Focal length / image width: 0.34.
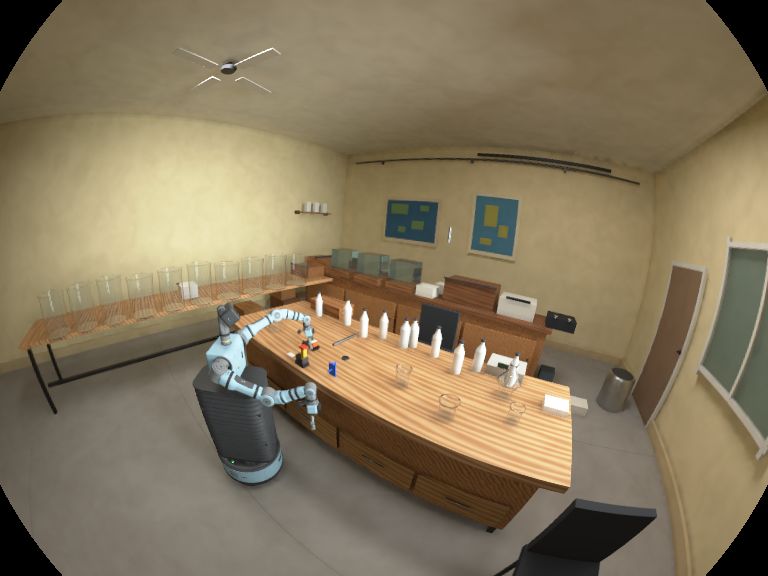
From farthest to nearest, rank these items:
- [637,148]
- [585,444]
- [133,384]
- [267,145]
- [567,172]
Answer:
1. [267,145]
2. [567,172]
3. [637,148]
4. [133,384]
5. [585,444]

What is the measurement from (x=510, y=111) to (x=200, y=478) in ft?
16.651

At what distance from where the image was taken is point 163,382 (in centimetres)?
215.0

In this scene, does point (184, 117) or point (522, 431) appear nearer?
point (522, 431)

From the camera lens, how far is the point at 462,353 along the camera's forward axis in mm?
1707

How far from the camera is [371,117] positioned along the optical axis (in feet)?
11.771

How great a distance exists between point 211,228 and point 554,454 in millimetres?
5222

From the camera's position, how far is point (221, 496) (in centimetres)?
117.5

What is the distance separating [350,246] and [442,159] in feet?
10.293

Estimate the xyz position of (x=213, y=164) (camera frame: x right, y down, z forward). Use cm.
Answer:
(-296.9, -215.0, 349.4)

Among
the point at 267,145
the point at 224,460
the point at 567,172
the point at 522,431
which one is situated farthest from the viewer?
the point at 267,145

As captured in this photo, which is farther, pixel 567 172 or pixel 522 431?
pixel 567 172

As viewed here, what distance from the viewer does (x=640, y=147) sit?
2001 mm

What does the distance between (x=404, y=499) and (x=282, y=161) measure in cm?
571.8

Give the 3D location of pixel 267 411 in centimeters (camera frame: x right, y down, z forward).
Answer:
(-74.5, 79.0, 142.1)

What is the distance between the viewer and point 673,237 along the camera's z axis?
2.027 meters

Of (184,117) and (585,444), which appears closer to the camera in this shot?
(585,444)

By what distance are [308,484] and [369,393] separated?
0.959m

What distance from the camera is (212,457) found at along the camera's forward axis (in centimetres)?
148.8

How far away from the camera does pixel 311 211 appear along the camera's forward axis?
5.673 metres

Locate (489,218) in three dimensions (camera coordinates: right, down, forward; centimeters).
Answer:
(195.3, -128.7, 443.1)

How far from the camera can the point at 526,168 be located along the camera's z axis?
3.943 meters

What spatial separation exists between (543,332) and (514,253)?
7.006 feet
